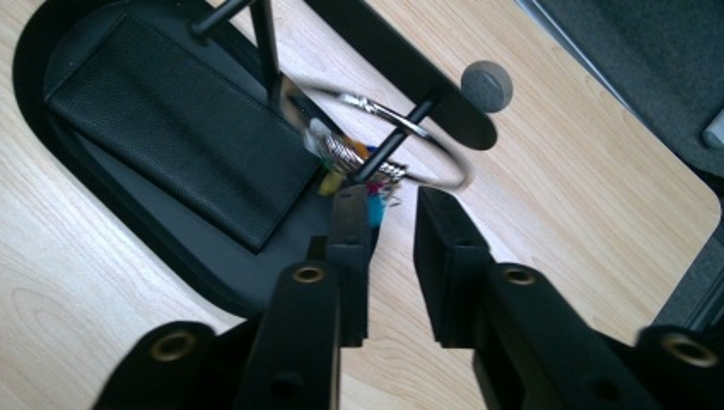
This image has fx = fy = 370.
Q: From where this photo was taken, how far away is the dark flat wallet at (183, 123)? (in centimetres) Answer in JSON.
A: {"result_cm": 27.4}
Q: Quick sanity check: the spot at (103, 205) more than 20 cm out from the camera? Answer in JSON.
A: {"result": true}
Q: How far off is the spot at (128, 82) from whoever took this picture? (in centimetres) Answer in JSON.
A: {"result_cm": 27.1}
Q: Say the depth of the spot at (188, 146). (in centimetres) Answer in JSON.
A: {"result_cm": 27.3}
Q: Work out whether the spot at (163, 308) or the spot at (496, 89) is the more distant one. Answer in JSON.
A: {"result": "spot at (496, 89)"}
